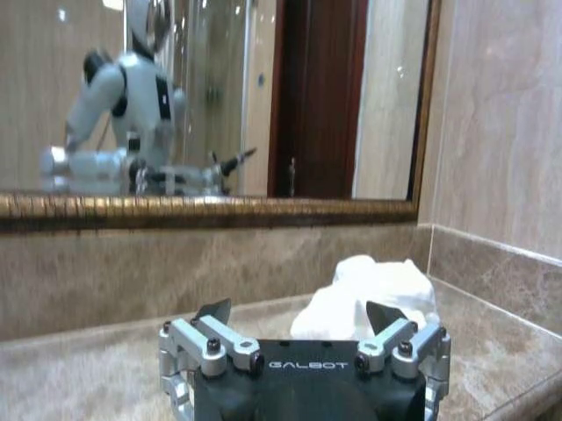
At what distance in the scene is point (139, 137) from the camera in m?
1.08

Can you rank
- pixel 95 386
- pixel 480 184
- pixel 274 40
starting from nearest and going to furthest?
pixel 95 386 → pixel 480 184 → pixel 274 40

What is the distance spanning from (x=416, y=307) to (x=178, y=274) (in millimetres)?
434

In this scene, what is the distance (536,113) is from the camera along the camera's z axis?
2.132ft

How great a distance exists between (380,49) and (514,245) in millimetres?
630

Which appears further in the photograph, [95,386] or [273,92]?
[273,92]

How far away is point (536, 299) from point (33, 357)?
0.93m

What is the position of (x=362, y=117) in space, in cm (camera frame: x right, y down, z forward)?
(29.2, -26.7, 107.5)

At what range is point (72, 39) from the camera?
1.37 m

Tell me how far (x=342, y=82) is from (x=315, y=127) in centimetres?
23.0

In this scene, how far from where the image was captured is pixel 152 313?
0.50 m

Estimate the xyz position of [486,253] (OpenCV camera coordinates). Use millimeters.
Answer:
(504, 76, 709)

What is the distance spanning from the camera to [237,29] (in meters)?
2.10

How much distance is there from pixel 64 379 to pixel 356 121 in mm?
1020

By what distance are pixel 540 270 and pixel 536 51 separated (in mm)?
374

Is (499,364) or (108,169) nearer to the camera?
(499,364)

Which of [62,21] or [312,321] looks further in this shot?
[62,21]

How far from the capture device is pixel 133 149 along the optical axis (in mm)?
1055

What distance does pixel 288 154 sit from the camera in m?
1.61

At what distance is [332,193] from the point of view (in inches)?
48.37

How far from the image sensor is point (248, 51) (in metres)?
1.99

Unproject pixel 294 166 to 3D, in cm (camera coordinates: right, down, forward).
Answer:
(5.6, -19.0, 156.4)

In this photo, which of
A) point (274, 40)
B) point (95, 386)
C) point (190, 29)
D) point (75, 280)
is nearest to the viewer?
point (95, 386)
